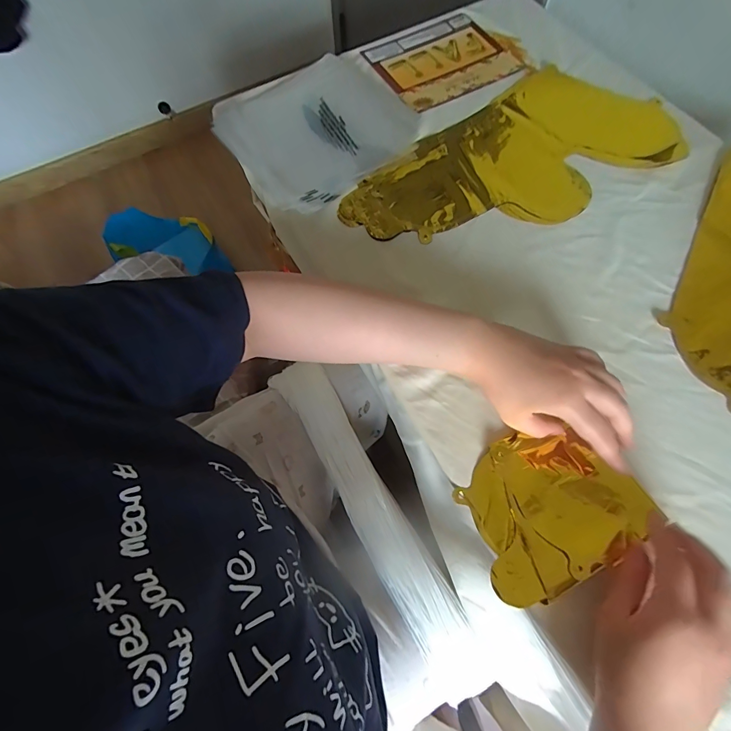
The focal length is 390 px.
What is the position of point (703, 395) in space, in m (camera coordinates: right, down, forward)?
(0.340, 0.030, 0.388)

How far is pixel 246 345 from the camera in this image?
36.2cm

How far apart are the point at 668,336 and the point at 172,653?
0.501m

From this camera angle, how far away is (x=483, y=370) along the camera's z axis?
1.093 feet

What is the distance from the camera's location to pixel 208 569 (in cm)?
24.5

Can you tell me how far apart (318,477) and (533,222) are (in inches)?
17.72

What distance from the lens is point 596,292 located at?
43.7cm

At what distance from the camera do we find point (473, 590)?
0.453m

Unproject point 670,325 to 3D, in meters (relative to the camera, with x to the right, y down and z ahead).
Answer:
(0.329, -0.043, 0.416)

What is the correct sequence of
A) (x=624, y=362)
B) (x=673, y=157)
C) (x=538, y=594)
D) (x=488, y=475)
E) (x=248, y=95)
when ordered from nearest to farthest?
(x=538, y=594)
(x=488, y=475)
(x=624, y=362)
(x=673, y=157)
(x=248, y=95)

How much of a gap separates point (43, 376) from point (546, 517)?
1.254ft

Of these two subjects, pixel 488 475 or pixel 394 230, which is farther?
pixel 394 230

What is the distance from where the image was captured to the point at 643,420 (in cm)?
38.1

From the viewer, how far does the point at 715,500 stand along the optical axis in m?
0.352

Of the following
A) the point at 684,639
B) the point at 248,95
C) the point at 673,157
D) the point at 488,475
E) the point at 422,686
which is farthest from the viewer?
the point at 248,95

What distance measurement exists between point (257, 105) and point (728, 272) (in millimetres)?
645

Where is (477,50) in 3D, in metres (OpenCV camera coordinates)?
(0.179, -0.502, 0.616)

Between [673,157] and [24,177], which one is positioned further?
[24,177]

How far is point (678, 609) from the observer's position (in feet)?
0.843

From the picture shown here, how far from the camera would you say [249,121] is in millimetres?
552

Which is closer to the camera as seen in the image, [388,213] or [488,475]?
[488,475]

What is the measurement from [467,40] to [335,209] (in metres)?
0.409

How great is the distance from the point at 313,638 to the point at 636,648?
0.732ft
